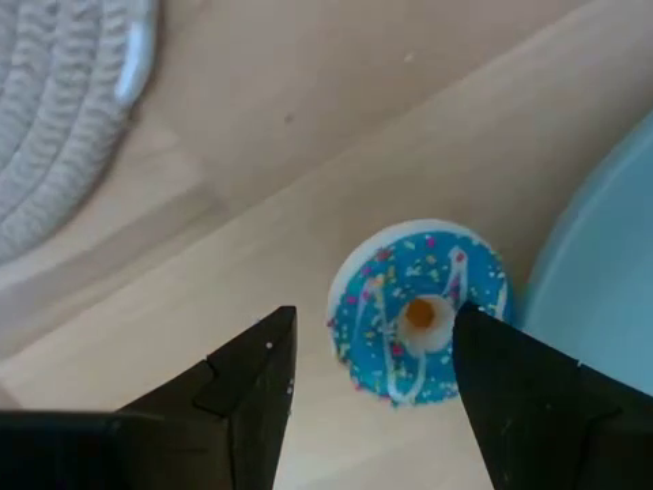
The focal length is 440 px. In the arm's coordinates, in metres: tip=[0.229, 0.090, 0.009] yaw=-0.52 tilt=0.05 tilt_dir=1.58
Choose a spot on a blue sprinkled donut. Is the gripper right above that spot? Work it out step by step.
Blue sprinkled donut: at (422, 313)
Going straight down, the gripper lands at: (361, 326)
Offset right in the picture: about 0.013 m
Offset up in the picture: about 0.005 m
Picture right, in the arm's axes = (cos(yaw), sin(yaw)) = (cos(-0.52), sin(-0.52)) = (0.868, -0.497)
Picture up, in the arm's axes = (-sin(yaw), cos(yaw)) = (0.497, 0.868)
Move = offset right * picture right + offset up * picture up = 0.013 * (0.868, -0.497) + 0.005 * (0.497, 0.868) = (0.014, -0.002) m
Target = tip + move = (0.229, 0.090) + (0.014, -0.002) = (0.243, 0.088) m
Distance to move = sqrt(0.014^2 + (-0.002)^2) = 0.014 m
Lined up (within 0.02 m)? 0.014 < 0.02, so yes
